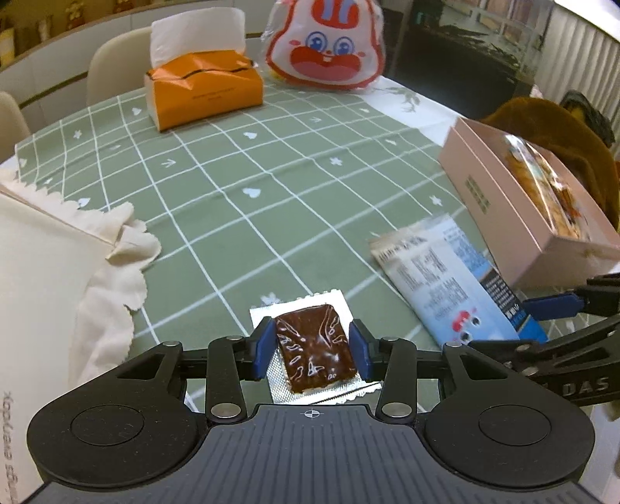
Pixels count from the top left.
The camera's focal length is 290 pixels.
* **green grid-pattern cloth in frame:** yep
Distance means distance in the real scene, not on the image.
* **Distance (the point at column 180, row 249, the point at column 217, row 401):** 16.1 cm
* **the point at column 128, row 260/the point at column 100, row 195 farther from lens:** the point at column 100, row 195
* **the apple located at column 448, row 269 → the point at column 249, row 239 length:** not in frame
